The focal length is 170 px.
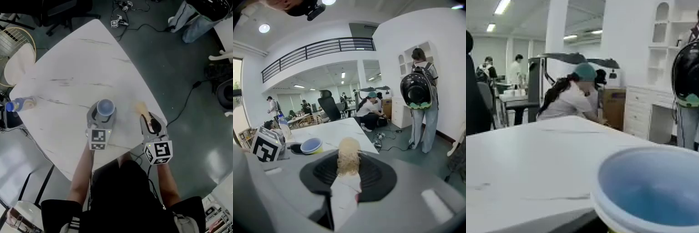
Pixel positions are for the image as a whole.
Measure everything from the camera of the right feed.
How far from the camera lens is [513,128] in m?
0.430

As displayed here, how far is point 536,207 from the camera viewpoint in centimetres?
17.5

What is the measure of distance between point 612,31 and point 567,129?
9.153 feet

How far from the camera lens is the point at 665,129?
1.869m

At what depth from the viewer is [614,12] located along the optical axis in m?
2.683

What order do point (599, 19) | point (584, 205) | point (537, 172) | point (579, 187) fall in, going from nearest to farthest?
point (584, 205), point (579, 187), point (537, 172), point (599, 19)

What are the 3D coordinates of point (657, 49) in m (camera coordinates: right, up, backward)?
(0.876, 0.875, -1.897)

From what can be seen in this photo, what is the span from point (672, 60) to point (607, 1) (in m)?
1.886

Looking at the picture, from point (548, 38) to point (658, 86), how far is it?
6.157 ft

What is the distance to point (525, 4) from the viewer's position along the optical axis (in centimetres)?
385.2

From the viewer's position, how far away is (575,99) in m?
1.415

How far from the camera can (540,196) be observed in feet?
0.633

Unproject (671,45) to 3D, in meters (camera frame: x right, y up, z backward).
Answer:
(0.991, 0.893, -1.726)

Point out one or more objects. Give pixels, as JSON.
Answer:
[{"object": "cup", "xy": [667, 202]}]

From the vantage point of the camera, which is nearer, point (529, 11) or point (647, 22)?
point (647, 22)

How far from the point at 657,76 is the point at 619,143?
196.8cm

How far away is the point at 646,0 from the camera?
2.120 metres

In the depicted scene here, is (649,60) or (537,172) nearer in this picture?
(537,172)
